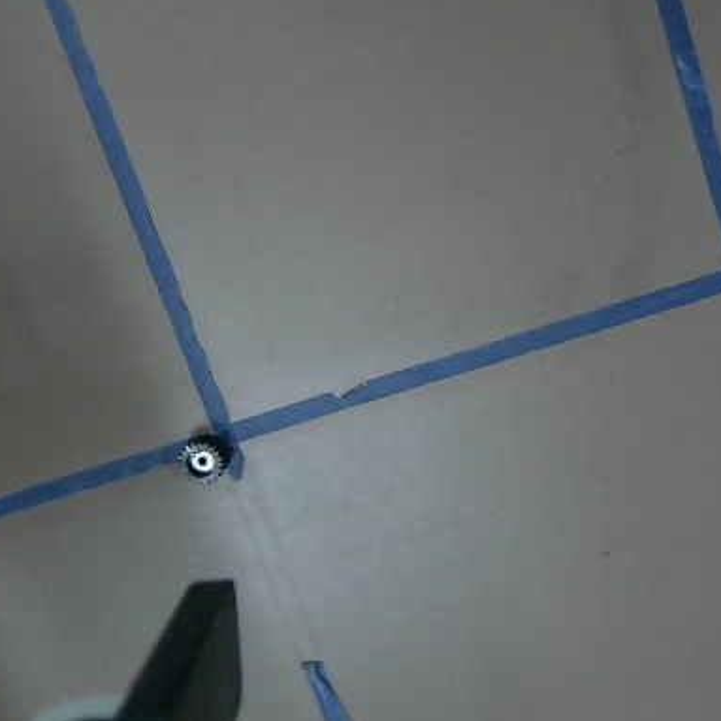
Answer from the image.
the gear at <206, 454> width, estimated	2.2 centimetres
